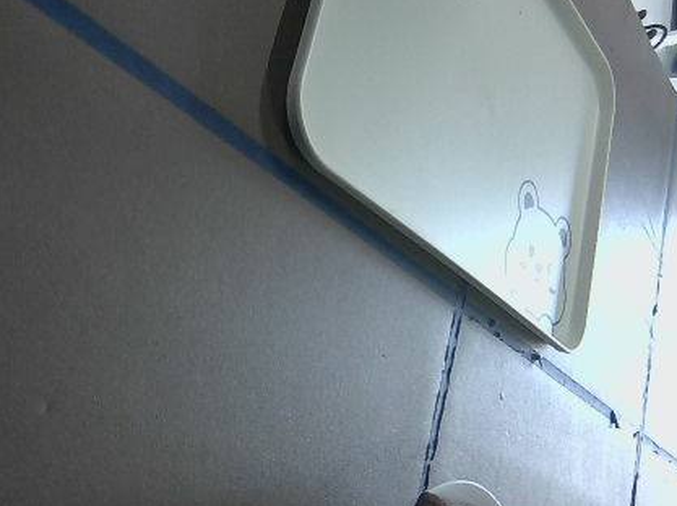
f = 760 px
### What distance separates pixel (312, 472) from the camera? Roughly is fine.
approx. 15 in

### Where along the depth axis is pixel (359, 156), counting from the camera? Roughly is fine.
approx. 16 in

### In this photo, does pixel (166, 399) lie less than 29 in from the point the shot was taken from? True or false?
true

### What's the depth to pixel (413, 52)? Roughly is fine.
approx. 18 in

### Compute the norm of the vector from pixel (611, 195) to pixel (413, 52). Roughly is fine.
approx. 14 in

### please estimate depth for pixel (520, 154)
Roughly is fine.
approx. 22 in

